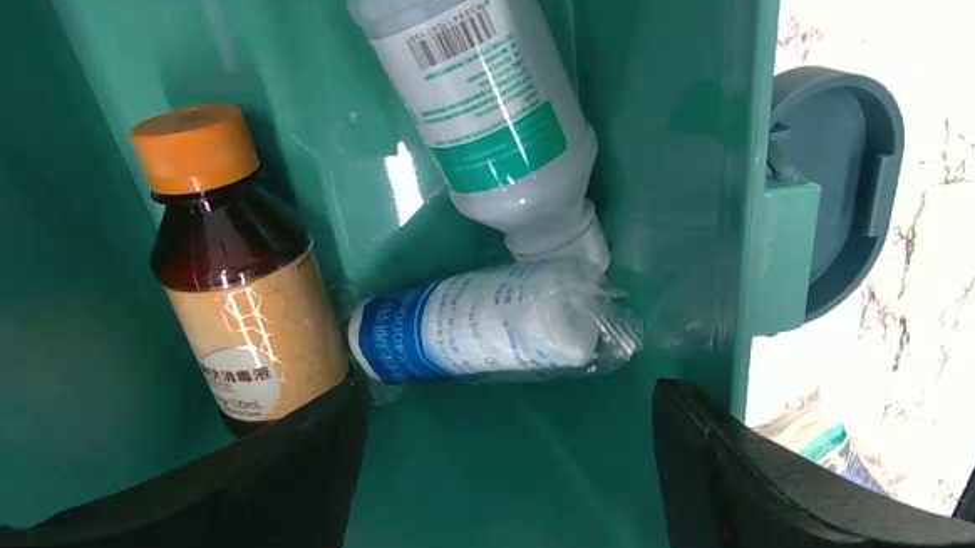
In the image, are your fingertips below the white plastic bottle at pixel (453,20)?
yes
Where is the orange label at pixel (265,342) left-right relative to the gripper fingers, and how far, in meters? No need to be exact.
0.07 m left
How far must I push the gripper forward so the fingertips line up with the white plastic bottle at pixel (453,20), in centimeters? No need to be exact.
7 cm
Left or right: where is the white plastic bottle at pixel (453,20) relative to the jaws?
left
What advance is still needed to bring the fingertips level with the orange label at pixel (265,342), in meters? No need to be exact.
0.04 m
